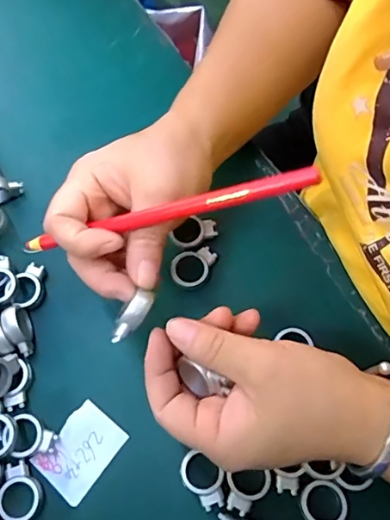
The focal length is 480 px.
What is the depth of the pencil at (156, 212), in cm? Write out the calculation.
Opposite edges: (24, 247), (319, 175)
Actual size parallel to the image plane ~ 16.0 cm
Size in the image = sqrt((319 - 24)**2 + (247 - 175)**2) = 304 px
Distance from the camera = focal length * actual size / size in the image = 480 * 16.0 / 304 = 25.3 cm
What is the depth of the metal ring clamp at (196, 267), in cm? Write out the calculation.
Opposite edges: (171, 261), (216, 261)
Actual size parallel to the image plane ~ 3.2 cm
Size in the image = 216 - 171 = 45 px
Distance from the camera = focal length * actual size / size in the image = 480 * 3.2 / 45 = 34.1 cm
